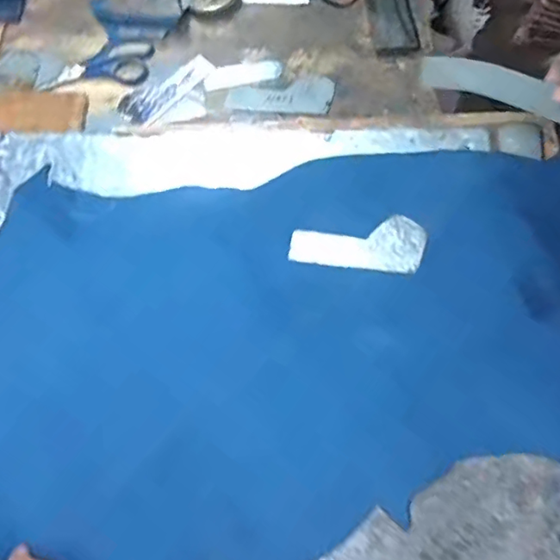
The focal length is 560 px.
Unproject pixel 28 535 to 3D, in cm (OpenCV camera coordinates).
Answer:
(-21.6, 21.7, 50.6)

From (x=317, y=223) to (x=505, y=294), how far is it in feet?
0.646

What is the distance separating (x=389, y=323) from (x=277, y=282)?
0.120m

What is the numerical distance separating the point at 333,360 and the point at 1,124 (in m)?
0.480

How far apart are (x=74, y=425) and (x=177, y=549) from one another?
146 millimetres

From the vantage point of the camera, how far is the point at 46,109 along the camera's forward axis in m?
0.664

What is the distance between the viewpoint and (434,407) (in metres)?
0.544

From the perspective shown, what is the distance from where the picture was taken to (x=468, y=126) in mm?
593

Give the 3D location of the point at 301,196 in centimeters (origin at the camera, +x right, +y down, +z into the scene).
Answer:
(2.3, -9.0, 58.4)

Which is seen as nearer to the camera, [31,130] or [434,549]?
[434,549]

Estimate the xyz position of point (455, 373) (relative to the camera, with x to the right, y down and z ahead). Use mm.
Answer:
(169, 88, 543)

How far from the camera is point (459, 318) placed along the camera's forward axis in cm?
54.5

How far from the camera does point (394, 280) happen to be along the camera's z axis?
1.832ft

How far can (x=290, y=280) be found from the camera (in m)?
0.575

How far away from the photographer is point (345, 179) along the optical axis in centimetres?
58.1

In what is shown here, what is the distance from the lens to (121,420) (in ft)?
1.802

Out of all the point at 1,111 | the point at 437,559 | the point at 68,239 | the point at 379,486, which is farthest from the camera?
the point at 1,111

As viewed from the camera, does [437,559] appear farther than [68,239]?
No

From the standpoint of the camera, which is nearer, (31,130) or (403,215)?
(403,215)

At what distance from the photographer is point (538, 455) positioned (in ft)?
1.663

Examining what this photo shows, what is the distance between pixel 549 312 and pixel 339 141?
277 mm

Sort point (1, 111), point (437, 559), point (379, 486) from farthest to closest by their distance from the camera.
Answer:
1. point (1, 111)
2. point (379, 486)
3. point (437, 559)

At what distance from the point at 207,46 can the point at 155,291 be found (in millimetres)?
339
